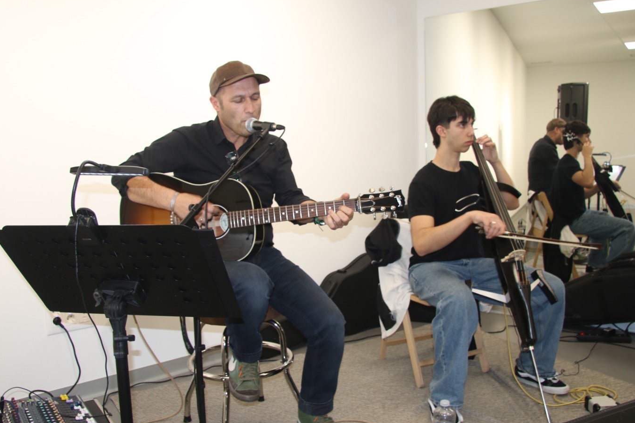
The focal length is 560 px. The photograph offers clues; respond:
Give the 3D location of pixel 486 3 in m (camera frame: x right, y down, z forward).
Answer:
(1.19, -1.46, 3.91)

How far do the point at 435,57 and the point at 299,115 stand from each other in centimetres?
145

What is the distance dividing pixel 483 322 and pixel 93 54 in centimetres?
282

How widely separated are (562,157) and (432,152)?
976mm

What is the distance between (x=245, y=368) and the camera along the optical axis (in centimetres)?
197

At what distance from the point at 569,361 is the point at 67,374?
98.3 inches

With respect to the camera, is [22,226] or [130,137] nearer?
[22,226]

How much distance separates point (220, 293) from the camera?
1.33 metres

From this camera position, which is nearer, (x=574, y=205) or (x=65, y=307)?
(x=65, y=307)

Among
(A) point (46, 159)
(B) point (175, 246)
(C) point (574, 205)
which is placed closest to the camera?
(B) point (175, 246)

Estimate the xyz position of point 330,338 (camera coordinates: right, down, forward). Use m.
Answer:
(0.05, 0.46, 2.01)

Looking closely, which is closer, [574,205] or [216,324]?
[216,324]

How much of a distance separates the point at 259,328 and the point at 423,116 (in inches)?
110

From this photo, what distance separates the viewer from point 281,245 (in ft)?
10.7

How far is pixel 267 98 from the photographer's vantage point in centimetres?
318

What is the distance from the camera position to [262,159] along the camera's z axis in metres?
2.28

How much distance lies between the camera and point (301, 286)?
209 centimetres

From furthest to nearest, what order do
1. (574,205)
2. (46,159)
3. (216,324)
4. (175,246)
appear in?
(574,205) > (46,159) > (216,324) > (175,246)

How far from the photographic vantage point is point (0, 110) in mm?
2282

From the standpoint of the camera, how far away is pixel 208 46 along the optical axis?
2908 mm

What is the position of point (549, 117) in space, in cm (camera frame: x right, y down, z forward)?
(153, -62, 368)

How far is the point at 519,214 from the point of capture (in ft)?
11.7

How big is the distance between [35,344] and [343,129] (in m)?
2.18
